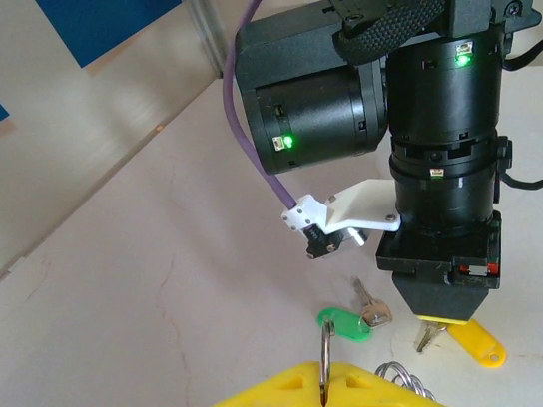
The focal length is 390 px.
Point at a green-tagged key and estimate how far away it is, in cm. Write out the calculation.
Location: (351, 328)
Endpoints: (319, 313), (370, 334)
Size in the image = sqrt((370 - 319)^2 + (334 - 313)^2) = 55 px
True size ≈ 4.7 cm
Depth = focal length * true size / size in the image = 390 * 4.7 / 55 = 33.3 cm
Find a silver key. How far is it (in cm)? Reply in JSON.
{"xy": [375, 314], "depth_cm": 32.0}
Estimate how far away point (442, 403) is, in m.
0.265
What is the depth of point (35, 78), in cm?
51.4
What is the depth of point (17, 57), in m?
0.494
